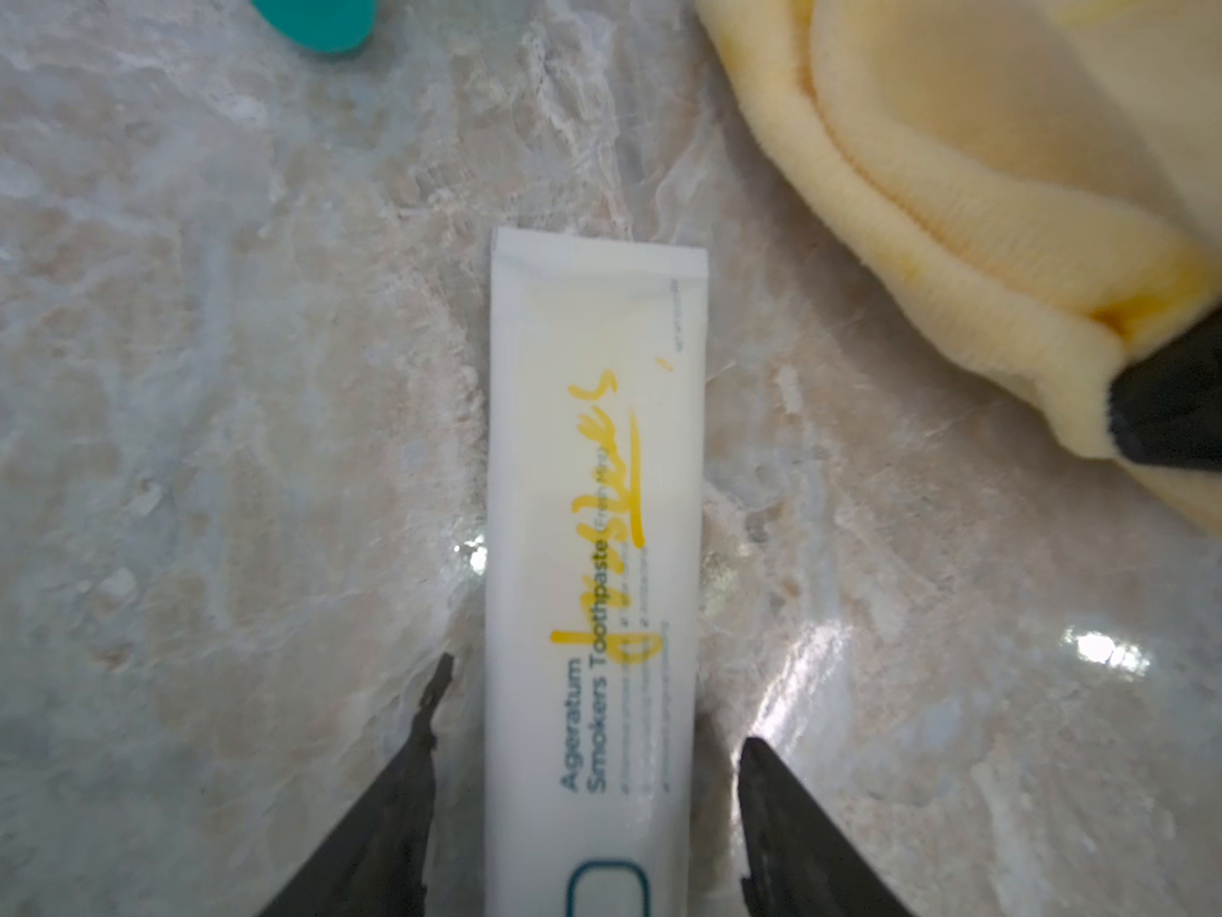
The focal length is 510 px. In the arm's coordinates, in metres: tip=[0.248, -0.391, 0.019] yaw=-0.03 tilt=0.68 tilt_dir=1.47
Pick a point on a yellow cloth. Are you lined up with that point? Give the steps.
Yellow cloth: at (1049, 157)
Going straight down, the gripper lands at: (592, 749)
Offset right in the picture ≈ 0.095 m
Offset up in the picture ≈ 0.108 m
Picture right, in the arm's axes = (cos(yaw), sin(yaw)) = (cos(-0.03), sin(-0.03)) = (1.000, -0.030)
Picture up, in the arm's axes = (-sin(yaw), cos(yaw)) = (0.030, 1.000)
Move = offset right × picture right + offset up × picture up = 0.095 × (1.000, -0.030) + 0.108 × (0.030, 1.000) = (0.098, 0.105) m
New position = tip + move = (0.248, -0.391) + (0.098, 0.105) = (0.346, -0.286) m
Distance to move = √(0.098² + 0.105²) = 0.144 m
Lined up (within 0.02 m)? 0.144 ≥ 0.02, so no
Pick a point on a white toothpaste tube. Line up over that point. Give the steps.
White toothpaste tube: at (596, 307)
Going straight down, the gripper lands at: (592, 749)
Offset right in the picture ≈ 0.001 m
Offset up in the picture ≈ 0.078 m
Picture right, in the arm's axes = (cos(yaw), sin(yaw)) = (cos(-0.03), sin(-0.03)) = (1.000, -0.030)
Picture up, in the arm's axes = (-sin(yaw), cos(yaw)) = (0.030, 1.000)
Move = offset right × picture right + offset up × picture up = 0.001 × (1.000, -0.030) + 0.078 × (0.030, 1.000) = (0.003, 0.078) m
New position = tip + move = (0.248, -0.391) + (0.003, 0.078) = (0.251, -0.313) m
Distance to move = √(0.003² + 0.078²) = 0.078 m
Lined up before moving (within 0.02 m)? 0.078 ≥ 0.02, so no
